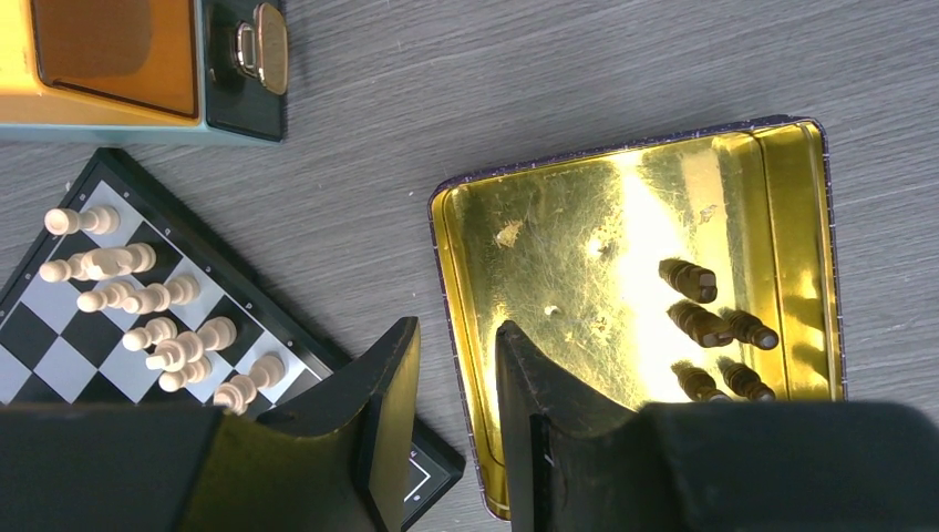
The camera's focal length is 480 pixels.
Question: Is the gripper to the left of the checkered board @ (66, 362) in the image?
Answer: no

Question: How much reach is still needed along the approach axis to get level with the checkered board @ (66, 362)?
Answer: roughly 2.5 in

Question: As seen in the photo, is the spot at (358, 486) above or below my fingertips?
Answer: below

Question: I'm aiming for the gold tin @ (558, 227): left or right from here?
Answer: right

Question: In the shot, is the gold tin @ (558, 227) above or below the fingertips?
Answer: above

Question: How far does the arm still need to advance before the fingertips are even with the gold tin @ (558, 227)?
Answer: roughly 4.1 in

